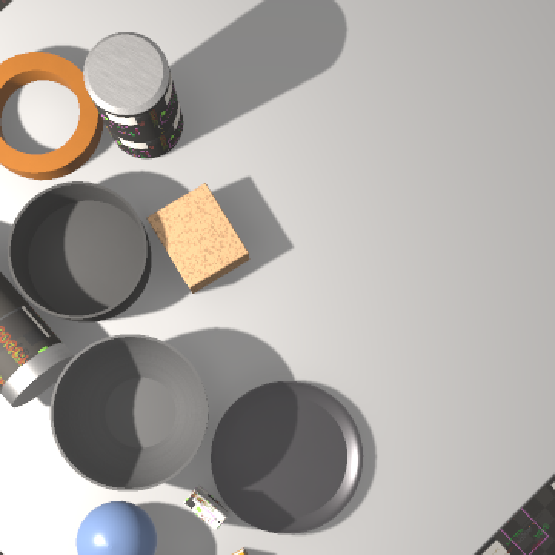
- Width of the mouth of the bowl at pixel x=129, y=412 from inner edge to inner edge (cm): 12.3
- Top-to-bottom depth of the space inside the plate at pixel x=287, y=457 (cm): 0.7
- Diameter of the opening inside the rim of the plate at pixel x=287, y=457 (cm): 13.0
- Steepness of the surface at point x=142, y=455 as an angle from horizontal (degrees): 47
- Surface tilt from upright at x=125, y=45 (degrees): 90
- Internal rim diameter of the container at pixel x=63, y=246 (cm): 11.2
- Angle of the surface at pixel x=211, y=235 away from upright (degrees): 90
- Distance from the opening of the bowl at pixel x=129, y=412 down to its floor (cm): 6.4
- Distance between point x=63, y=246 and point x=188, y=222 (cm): 11.8
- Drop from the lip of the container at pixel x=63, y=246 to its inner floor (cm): 4.6
